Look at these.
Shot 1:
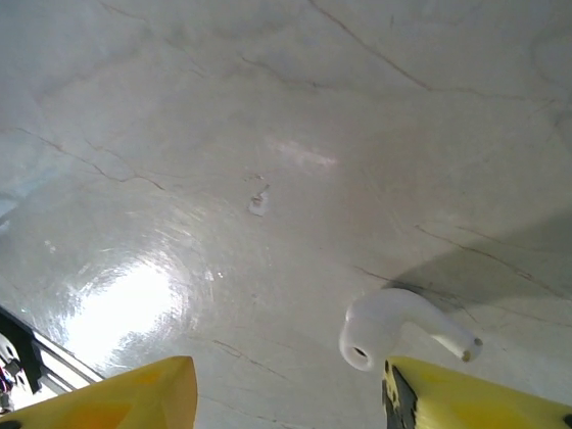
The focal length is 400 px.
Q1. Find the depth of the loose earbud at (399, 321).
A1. 10.1cm.

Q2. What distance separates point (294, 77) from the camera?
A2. 9.3cm.

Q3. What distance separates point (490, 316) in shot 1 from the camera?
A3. 9.6cm.

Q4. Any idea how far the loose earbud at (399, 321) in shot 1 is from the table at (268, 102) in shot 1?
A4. 6.4cm.

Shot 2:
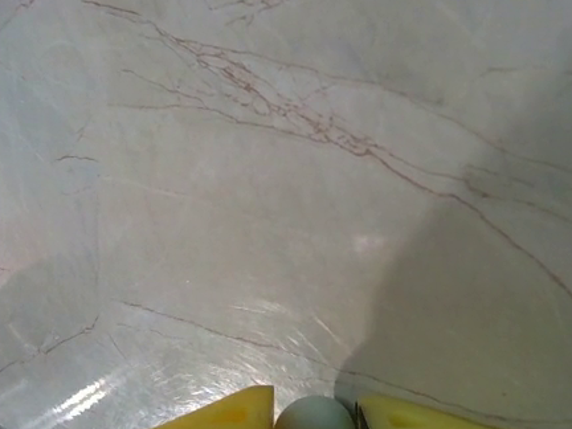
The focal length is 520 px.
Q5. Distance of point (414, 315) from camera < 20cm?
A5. Yes.

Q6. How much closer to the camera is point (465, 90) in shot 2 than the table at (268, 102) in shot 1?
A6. 3.8cm.

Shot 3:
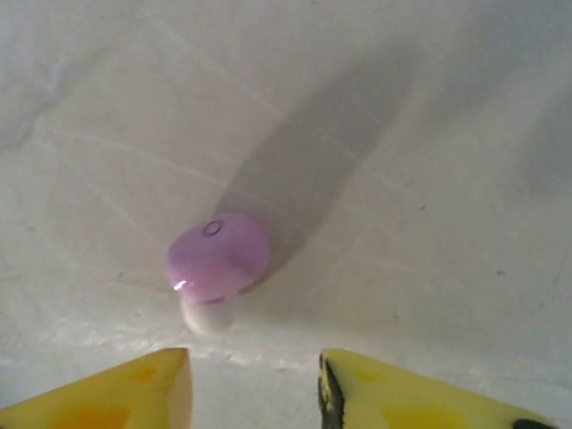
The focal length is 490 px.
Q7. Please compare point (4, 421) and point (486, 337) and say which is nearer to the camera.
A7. Point (4, 421).

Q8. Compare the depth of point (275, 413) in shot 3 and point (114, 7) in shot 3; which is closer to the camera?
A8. Point (114, 7) in shot 3.

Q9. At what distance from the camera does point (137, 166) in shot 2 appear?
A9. 10.9cm.

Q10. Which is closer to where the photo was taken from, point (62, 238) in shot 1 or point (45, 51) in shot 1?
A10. Point (45, 51) in shot 1.

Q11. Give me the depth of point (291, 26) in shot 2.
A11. 7.4cm.

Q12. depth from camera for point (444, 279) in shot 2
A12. 7.1cm.

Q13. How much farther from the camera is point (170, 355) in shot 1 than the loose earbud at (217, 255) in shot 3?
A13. 8.0cm.

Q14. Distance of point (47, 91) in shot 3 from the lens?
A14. 10.2cm.

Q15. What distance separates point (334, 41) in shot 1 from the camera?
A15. 8.5cm.

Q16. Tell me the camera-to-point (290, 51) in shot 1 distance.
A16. 9.1cm.

